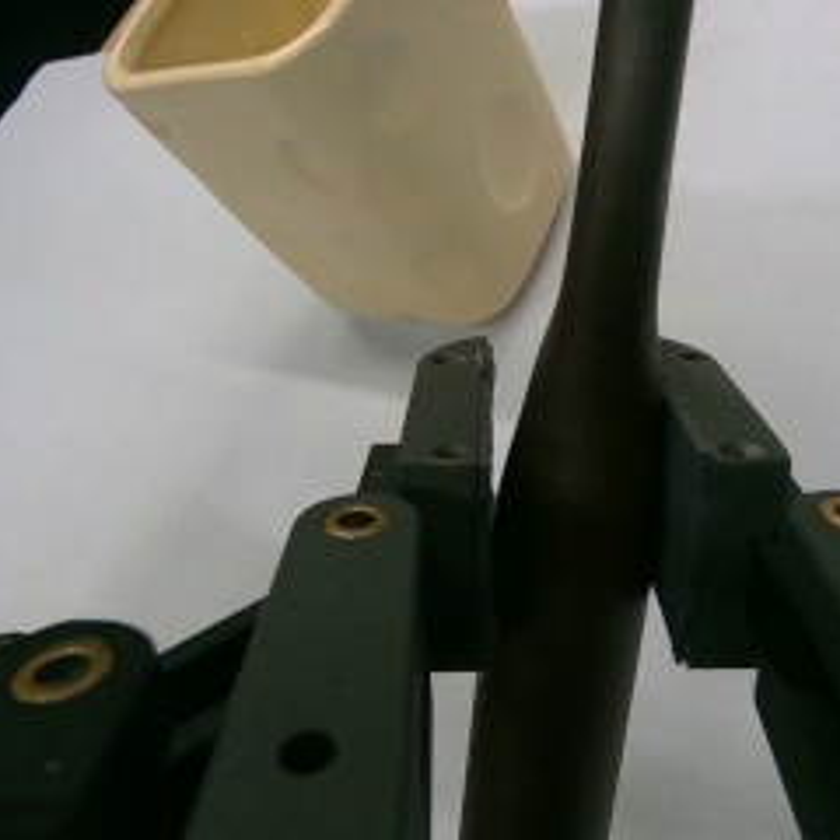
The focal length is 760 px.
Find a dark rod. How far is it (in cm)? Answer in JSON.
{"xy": [575, 530], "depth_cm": 8.6}
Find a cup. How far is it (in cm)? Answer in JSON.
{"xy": [351, 113], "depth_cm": 17.3}
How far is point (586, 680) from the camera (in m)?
0.09
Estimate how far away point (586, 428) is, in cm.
8.7
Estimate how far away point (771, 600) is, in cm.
7.4
